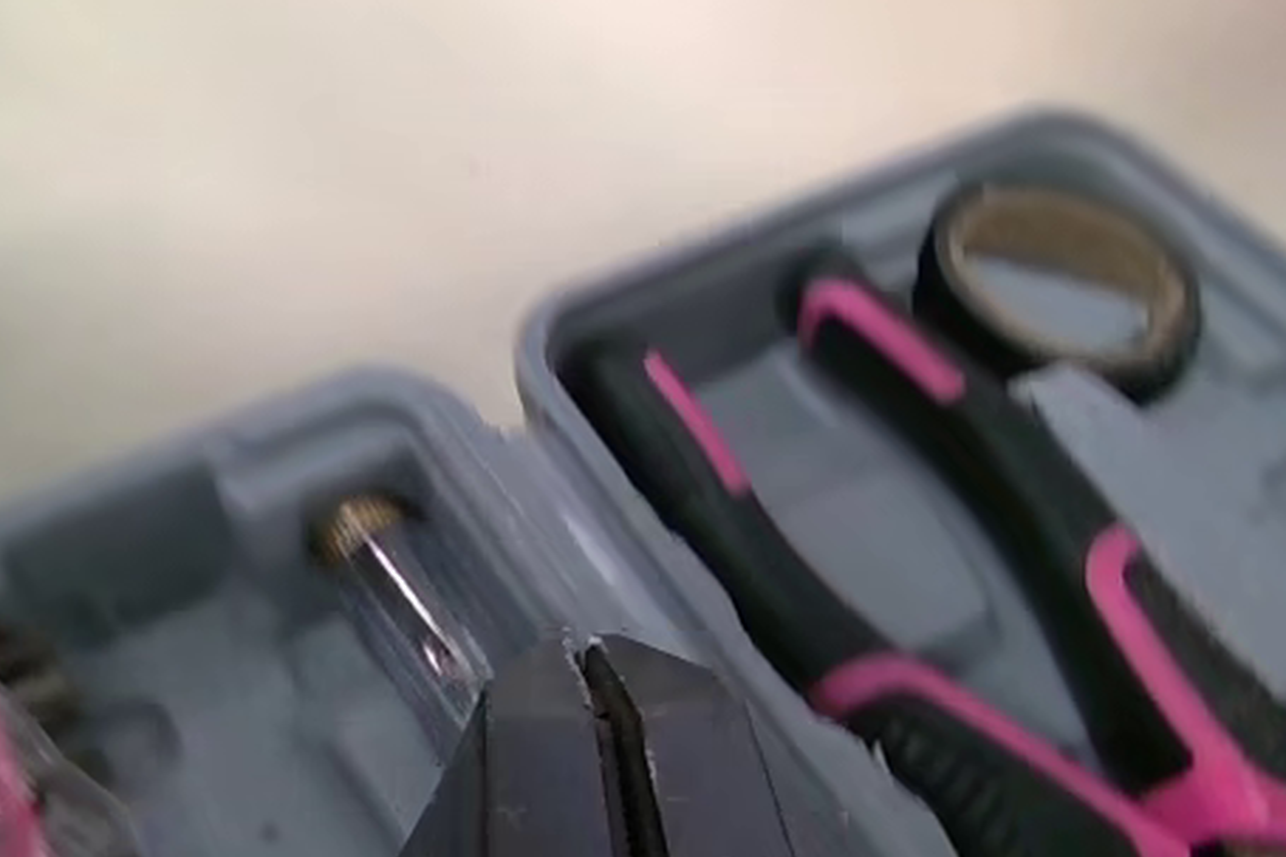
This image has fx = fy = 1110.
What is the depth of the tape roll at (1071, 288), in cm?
17.1
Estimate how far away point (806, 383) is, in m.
0.17
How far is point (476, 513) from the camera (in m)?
0.14
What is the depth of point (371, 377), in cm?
14.7
